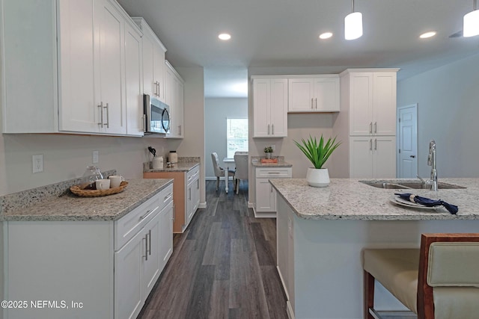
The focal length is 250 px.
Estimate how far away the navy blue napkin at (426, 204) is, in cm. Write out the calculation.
Edge pixels: (395, 196), (458, 209)
True size ≈ 35.4 cm
Size in pixels = sqrt((458 - 395)^2 + (209 - 196)^2) = 64 px
Depth = focal length * true size / size in pixels = 250 * 35.4 / 64 = 138.3 cm
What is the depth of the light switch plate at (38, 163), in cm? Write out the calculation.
Edge pixels: (37, 154), (38, 172)
True size ≈ 11.9 cm
Size in pixels = sqrt((38 - 37)^2 + (172 - 154)^2) = 18 px
Depth = focal length * true size / size in pixels = 250 * 11.9 / 18 = 165.3 cm
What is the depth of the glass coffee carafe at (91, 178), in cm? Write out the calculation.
Edge pixels: (92, 165), (92, 189)
True size ≈ 18.9 cm
Size in pixels = 189 - 165 = 24 px
Depth = focal length * true size / size in pixels = 250 * 18.9 / 24 = 196.9 cm
